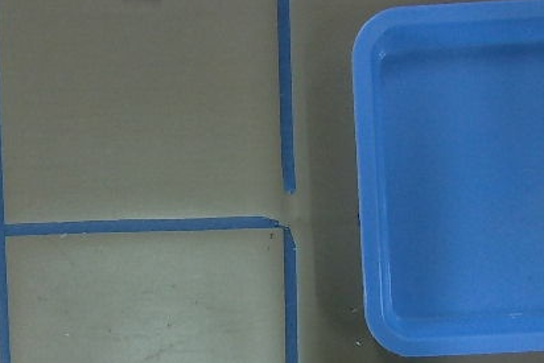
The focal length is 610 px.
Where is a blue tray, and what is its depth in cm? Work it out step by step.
Location: (526, 123)
Endpoints: (520, 1), (538, 349)
Size in the image = √((538 - 520)² + (349 - 1)²) = 348 px
Physical size ≈ 26.2 cm
Distance from the camera = focal length · physical size / size in the image = 610 · 26.2 / 348 = 45.9 cm
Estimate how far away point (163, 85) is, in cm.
50.0
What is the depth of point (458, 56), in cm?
48.9
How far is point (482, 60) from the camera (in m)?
0.488
